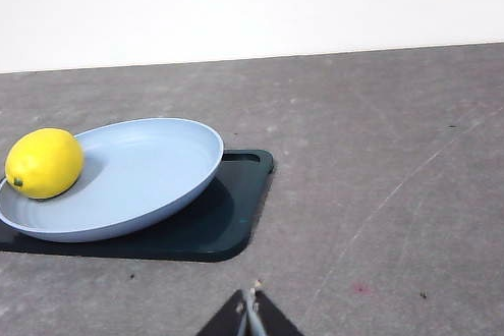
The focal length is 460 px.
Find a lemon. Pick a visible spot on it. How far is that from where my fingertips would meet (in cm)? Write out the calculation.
Where the fingertips would meet: at (252, 323), depth: about 12.3 cm
Lemon: at (44, 163), depth: about 39.1 cm
Forward = object depth - fingertip depth = 39.1 - 12.3 = 26.8 cm
Right of the fingertips: about -17.4 cm
Down from the fingertips: about -7.2 cm
Distance = sqrt(forward^2 + right^2 + down^2) = sqrt(26.8^2 + (-17.4)^2 + (-7.2)^2) = 32.8 cm
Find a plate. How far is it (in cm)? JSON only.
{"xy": [149, 166], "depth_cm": 44.5}
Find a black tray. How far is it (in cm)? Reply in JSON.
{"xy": [210, 230], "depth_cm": 35.6}
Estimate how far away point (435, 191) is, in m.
0.376
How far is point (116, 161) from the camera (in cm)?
46.3
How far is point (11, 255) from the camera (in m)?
0.370
